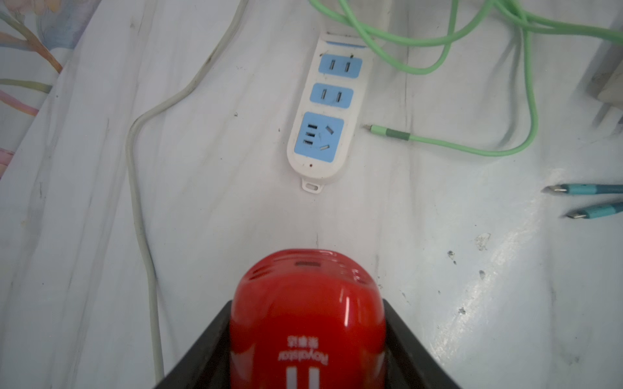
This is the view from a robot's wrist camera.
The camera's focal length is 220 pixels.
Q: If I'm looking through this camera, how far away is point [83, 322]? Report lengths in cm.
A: Around 24.5cm.
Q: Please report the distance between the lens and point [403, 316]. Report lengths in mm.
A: 172mm.
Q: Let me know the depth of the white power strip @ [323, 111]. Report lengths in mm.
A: Depth: 174mm.
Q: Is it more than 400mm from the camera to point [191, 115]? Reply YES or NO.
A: NO.
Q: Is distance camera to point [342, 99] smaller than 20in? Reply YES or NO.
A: YES.
